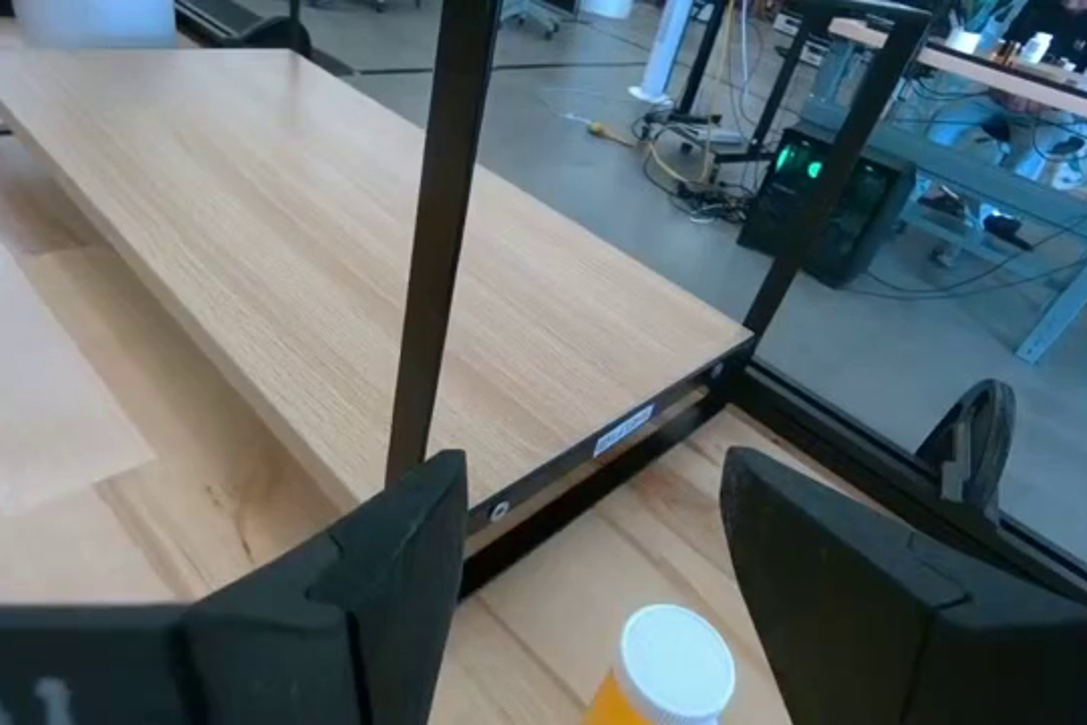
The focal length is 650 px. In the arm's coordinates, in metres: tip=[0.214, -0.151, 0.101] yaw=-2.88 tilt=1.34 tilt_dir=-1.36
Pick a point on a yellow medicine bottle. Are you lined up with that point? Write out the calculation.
Yellow medicine bottle: at (671, 681)
Where the gripper would land if lowered straight down: below the picture
Error right in the picture ~ 0.031 m
Error up in the picture ~ -0.001 m
Picture right, in the arm's axes = (cos(yaw), sin(yaw)) = (cos(-2.88), sin(-2.88)) = (-0.966, -0.259)
Picture up, in the arm's axes = (-sin(yaw), cos(yaw)) = (0.259, -0.966)
Move = error right * picture right + error up * picture up = 0.031 * (-0.966, -0.259) + (-0.001) * (0.259, -0.966) = (-0.030, -0.007) m
New position = tip + move = (0.214, -0.151) + (-0.030, -0.007) = (0.184, -0.158) m
Distance to move = sqrt((-0.030)**2 + (-0.007)**2) = 0.031 m
Lined up (within 0.02 m)? 0.031 >= 0.02, so no
